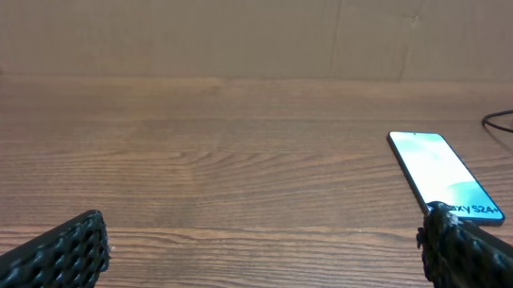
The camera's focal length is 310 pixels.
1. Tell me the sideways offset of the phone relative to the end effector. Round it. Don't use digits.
Right by twenty-one centimetres
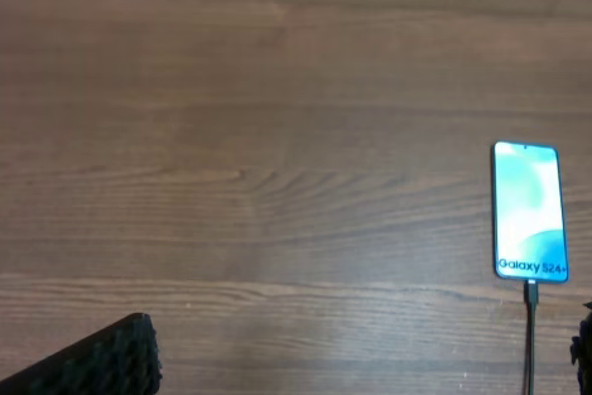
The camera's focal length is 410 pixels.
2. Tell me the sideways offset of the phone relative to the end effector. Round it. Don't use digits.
Right by nineteen centimetres
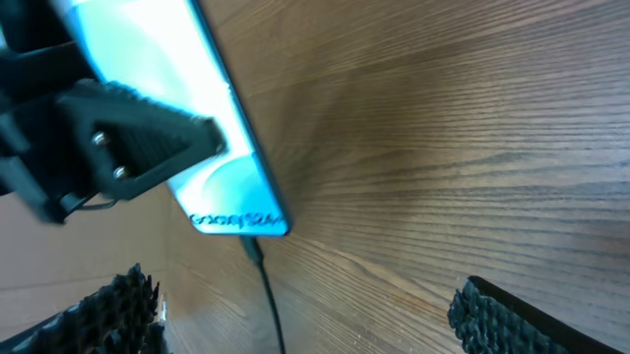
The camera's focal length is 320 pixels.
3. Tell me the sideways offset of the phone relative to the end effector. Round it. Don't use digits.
Left by eight centimetres
